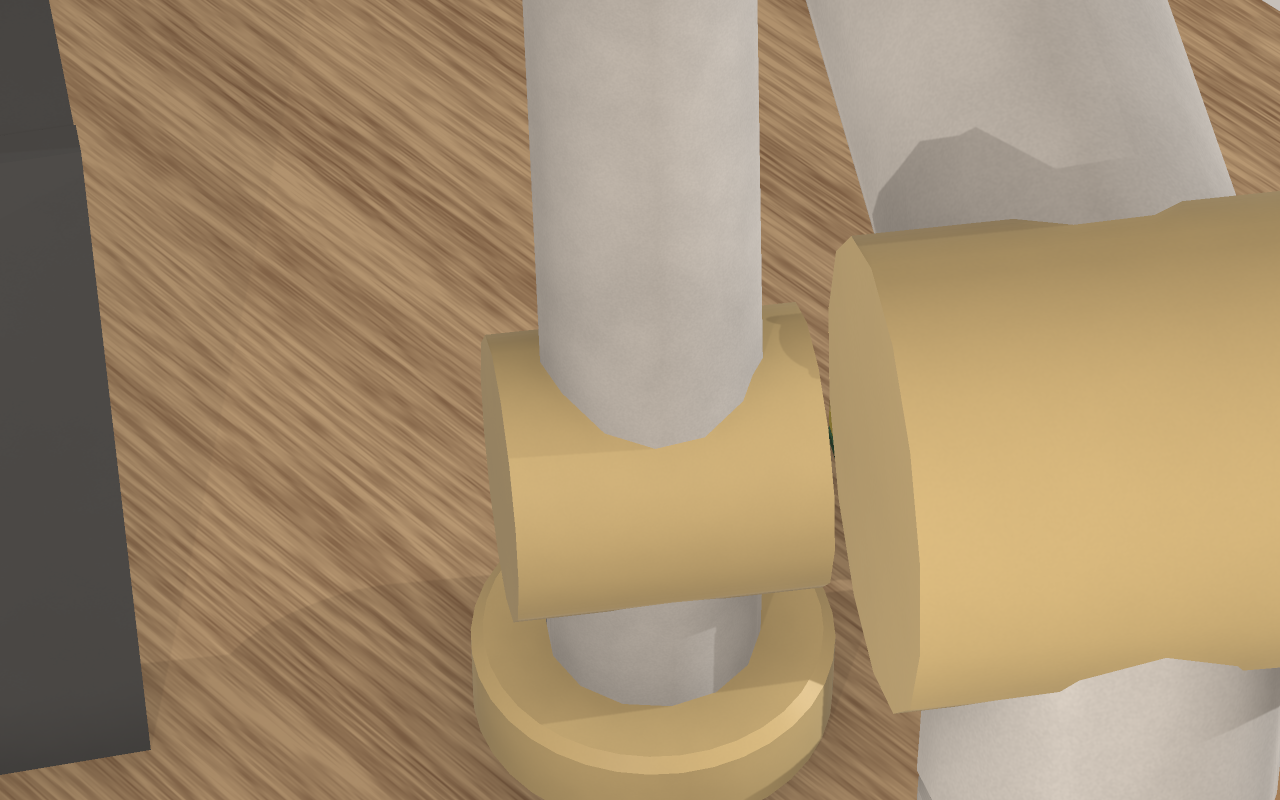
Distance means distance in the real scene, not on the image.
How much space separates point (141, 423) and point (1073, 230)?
0.79m

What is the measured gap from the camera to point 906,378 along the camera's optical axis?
0.80 meters

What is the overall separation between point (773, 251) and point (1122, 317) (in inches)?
32.58

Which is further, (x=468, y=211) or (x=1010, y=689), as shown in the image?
(x=468, y=211)

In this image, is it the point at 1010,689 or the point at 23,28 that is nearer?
the point at 1010,689

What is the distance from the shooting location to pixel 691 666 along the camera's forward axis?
1.43 metres

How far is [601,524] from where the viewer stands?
53.76 inches

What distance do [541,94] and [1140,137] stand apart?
48.1 centimetres

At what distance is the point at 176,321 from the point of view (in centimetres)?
161.1

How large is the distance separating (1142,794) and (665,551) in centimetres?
54.3

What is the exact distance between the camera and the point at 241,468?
1561 mm

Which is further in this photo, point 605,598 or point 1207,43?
point 1207,43

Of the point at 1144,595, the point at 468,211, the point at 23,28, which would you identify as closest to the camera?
the point at 1144,595

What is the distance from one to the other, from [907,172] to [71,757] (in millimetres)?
667

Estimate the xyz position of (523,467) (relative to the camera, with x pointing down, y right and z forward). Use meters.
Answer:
(0.020, -0.035, 1.360)

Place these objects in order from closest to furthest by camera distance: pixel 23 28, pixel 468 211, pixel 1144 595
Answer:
1. pixel 1144 595
2. pixel 23 28
3. pixel 468 211

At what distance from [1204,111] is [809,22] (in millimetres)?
853

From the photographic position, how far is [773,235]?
1643 mm

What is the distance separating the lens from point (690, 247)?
132.8 cm

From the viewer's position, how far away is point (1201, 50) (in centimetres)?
171.5

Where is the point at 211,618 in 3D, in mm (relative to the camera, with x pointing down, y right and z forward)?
(73, -144, 1513)

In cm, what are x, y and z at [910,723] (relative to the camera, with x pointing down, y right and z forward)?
(10.6, 8.9, 148.2)

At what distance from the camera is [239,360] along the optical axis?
1598 mm
